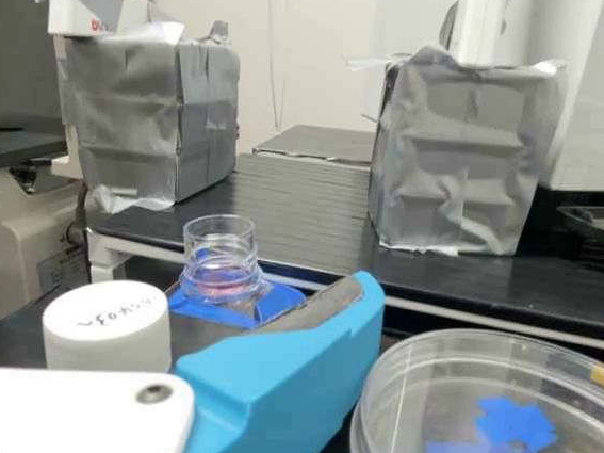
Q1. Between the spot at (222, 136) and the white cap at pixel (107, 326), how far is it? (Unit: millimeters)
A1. That's roughly 267 mm.

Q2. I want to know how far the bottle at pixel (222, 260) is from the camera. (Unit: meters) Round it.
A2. About 0.22 m from the camera.

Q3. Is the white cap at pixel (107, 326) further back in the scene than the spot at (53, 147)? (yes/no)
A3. no

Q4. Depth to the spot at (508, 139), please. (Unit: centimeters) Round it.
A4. Maybe 27 cm.

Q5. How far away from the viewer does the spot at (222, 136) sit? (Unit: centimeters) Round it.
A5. 39 cm.

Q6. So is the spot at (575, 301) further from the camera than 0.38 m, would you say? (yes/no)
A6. no

